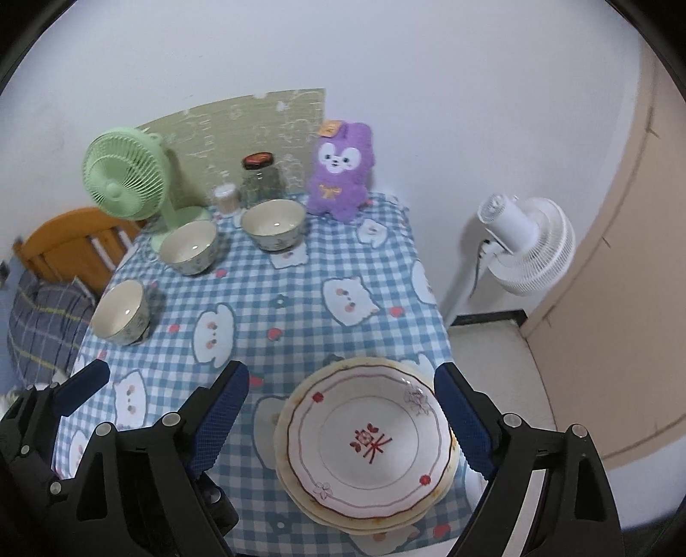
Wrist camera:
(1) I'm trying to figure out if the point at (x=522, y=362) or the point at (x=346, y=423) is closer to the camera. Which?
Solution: The point at (x=346, y=423)
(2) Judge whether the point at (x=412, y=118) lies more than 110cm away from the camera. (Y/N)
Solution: N
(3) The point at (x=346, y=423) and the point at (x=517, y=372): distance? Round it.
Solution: 121cm
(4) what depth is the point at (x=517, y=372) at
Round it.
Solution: 107cm
